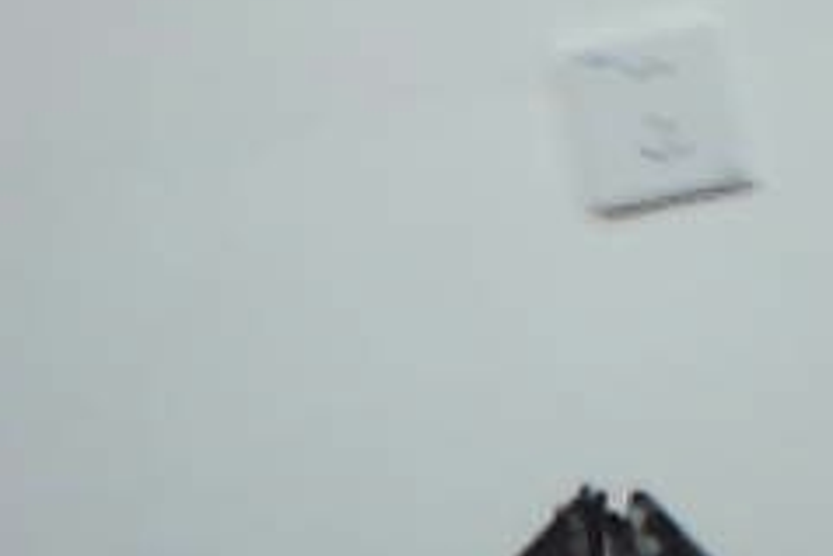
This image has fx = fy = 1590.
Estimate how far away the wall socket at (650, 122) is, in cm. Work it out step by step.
Physical size: about 9.5 cm
Edge pixels: (629, 26), (669, 206)
Apparent size = sqrt((669 - 629)^2 + (206 - 26)^2) = 184 px
Depth = focal length * physical size / apparent size = 1590 * 9.5 / 184 = 82.1 cm
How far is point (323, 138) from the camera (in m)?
0.805
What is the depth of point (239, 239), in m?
0.801
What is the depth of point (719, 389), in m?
0.816
